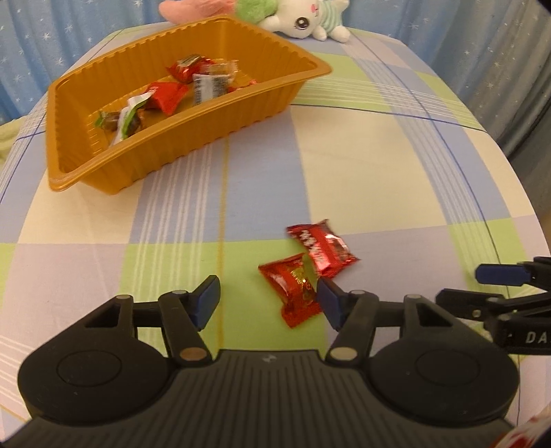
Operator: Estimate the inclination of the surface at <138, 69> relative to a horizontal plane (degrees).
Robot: 77
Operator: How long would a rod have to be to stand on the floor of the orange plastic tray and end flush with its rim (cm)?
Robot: 6.2
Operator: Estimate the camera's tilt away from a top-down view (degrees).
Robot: 29
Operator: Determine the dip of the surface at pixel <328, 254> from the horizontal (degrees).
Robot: 7
